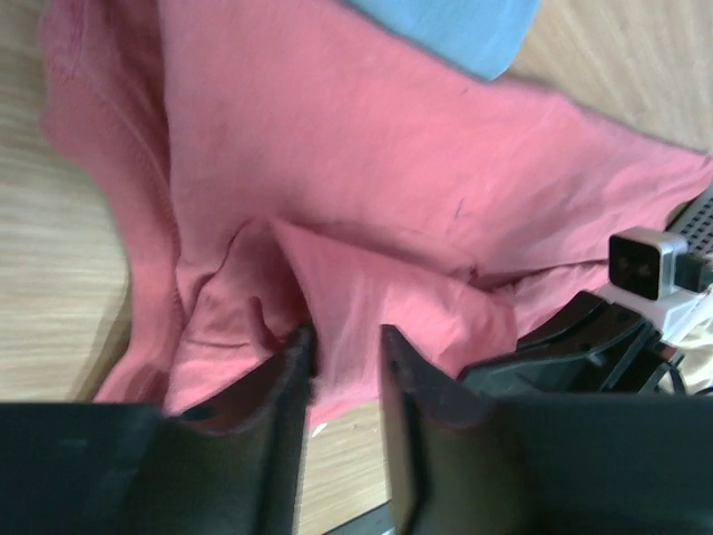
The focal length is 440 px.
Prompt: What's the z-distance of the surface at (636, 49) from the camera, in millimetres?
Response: Somewhere near 272 mm.

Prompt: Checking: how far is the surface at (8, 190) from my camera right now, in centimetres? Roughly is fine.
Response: About 12 cm from the camera.

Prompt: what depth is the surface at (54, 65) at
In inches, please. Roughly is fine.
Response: Depth: 4 in.

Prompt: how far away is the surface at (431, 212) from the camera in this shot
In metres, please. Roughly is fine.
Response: It's about 0.24 m away.

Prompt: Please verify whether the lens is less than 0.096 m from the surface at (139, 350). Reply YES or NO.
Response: NO.

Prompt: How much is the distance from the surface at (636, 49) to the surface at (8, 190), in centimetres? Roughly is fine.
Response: About 33 cm apart.

